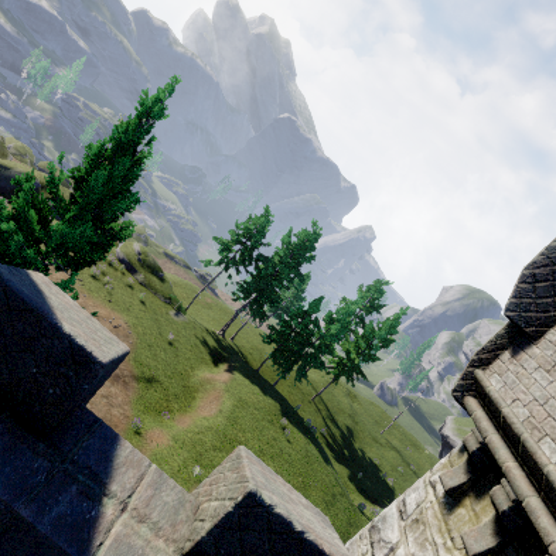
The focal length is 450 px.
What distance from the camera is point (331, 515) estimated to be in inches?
1132

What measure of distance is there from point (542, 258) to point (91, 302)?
104 ft

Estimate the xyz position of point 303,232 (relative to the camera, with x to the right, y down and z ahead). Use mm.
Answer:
(2200, -4042, 39275)

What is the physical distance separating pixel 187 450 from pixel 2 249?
18.6 m

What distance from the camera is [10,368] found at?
13.1 feet

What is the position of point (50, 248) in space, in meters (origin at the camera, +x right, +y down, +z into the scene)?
(-5.16, -0.70, 10.21)

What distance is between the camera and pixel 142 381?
29325mm

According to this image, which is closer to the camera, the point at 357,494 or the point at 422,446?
the point at 357,494

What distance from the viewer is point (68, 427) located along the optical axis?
4.43m

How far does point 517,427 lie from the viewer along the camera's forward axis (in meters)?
5.08

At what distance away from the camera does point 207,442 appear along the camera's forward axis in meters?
26.9

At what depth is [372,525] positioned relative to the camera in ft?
22.7

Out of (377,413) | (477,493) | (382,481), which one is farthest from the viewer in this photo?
(377,413)

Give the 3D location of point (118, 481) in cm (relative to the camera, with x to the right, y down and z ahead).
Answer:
(-151, 191, 438)

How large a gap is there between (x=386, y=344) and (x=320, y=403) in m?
9.51

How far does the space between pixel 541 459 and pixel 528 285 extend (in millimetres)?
2475

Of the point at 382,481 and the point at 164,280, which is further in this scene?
the point at 382,481

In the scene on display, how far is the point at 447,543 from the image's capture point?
5.53 meters

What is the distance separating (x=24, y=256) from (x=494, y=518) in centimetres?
965

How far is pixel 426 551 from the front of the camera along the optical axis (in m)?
5.73

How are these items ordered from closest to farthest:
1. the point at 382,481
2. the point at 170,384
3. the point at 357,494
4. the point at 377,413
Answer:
1. the point at 170,384
2. the point at 357,494
3. the point at 382,481
4. the point at 377,413

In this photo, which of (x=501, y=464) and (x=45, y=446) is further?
(x=501, y=464)

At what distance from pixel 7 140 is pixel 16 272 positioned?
235 ft
